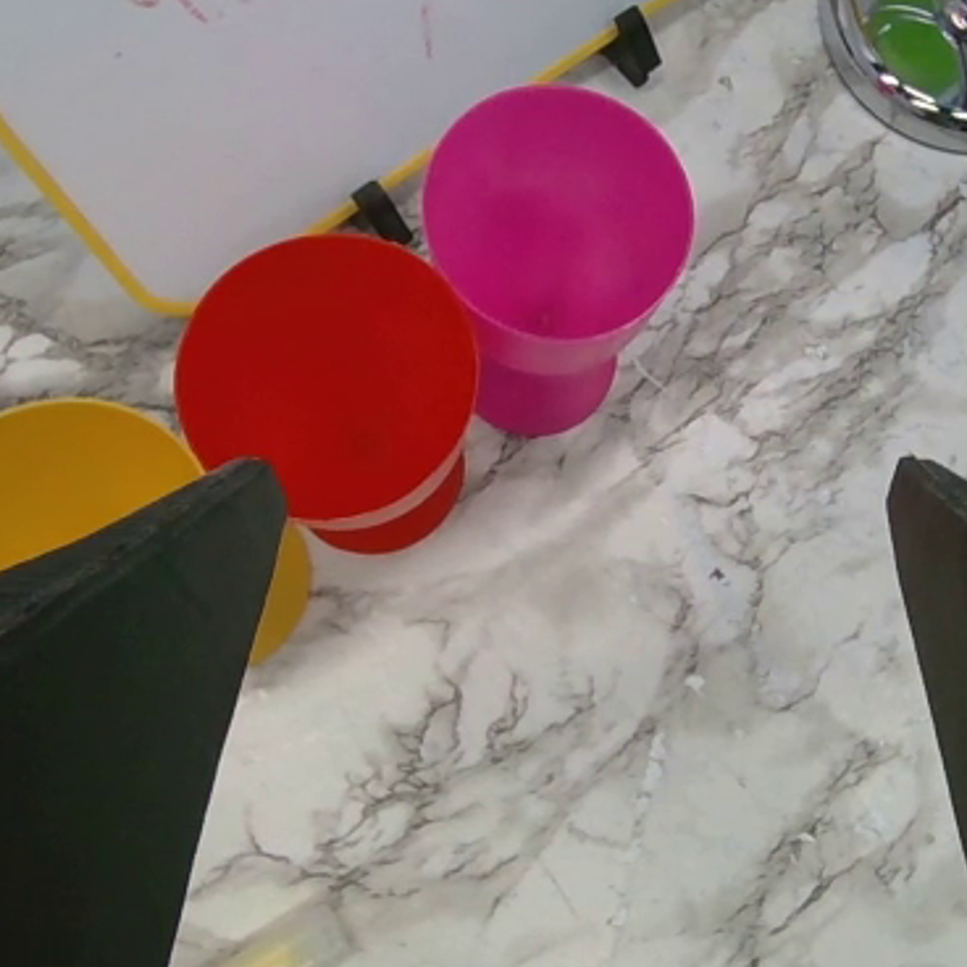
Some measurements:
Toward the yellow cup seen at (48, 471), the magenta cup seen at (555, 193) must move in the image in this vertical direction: down.
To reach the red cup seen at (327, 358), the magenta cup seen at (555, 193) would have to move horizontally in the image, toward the left.
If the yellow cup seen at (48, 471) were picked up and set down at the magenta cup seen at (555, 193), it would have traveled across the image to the right.
